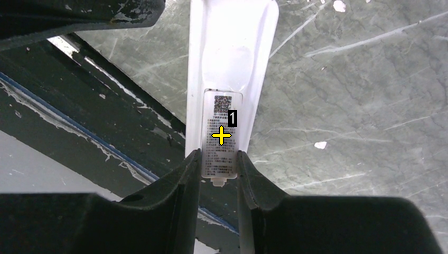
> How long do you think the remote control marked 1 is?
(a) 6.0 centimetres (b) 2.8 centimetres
a
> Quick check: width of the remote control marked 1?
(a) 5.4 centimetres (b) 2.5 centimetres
b
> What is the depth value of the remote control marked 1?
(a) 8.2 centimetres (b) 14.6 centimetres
b
